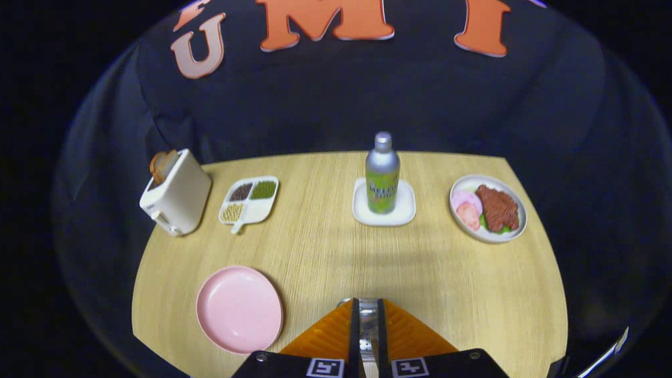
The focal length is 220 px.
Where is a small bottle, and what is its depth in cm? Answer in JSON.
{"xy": [382, 159], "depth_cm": 34.6}
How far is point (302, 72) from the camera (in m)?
0.47
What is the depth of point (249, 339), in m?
0.29
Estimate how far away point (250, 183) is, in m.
0.55
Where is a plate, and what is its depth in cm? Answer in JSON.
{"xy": [240, 313], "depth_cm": 32.5}
